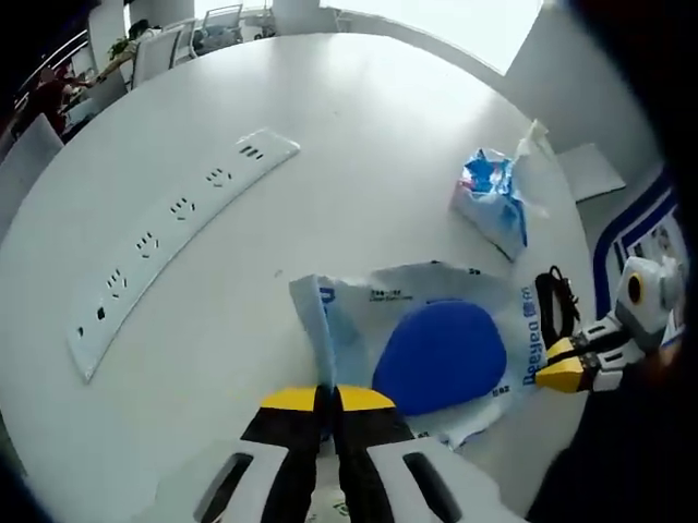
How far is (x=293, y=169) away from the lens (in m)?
0.185

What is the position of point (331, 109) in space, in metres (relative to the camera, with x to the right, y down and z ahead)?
(-0.010, -0.203, 0.227)

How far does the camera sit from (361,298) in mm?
129

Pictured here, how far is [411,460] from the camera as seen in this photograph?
5.1 cm

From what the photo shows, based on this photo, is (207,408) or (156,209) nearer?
(207,408)

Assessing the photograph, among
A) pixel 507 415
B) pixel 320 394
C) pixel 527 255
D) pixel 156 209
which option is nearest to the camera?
pixel 320 394

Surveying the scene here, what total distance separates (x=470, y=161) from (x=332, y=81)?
240mm

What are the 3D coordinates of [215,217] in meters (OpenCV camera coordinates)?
(-0.099, -0.048, 0.162)

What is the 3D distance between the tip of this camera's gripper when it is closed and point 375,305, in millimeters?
41

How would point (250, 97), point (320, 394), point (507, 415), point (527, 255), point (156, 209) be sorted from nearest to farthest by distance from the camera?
1. point (320, 394)
2. point (507, 415)
3. point (156, 209)
4. point (527, 255)
5. point (250, 97)

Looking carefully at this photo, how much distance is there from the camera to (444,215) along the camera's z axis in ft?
0.619

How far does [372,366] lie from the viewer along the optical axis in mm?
121

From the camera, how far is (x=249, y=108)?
0.218 metres

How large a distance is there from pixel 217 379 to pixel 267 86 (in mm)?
369

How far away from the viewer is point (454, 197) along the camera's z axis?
198mm

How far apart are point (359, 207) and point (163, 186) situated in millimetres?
194

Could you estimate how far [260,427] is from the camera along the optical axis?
6.8 cm

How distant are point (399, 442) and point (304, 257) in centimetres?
12.8

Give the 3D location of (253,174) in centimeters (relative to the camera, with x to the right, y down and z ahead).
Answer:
(-7.5, -8.9, 17.9)

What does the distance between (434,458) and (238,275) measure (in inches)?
5.93

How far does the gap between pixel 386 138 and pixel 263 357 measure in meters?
0.239

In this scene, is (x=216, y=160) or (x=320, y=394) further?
(x=216, y=160)

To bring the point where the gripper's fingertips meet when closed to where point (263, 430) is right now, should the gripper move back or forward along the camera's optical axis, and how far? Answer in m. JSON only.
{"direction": "back", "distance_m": 0.058}

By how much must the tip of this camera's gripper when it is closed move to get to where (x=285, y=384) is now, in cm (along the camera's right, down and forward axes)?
(-3.1, 1.6, 0.5)

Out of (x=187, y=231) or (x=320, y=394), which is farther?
(x=187, y=231)

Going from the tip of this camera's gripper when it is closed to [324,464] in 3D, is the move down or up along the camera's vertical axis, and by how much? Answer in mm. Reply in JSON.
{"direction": "down", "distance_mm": 70}

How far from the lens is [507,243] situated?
0.185 meters
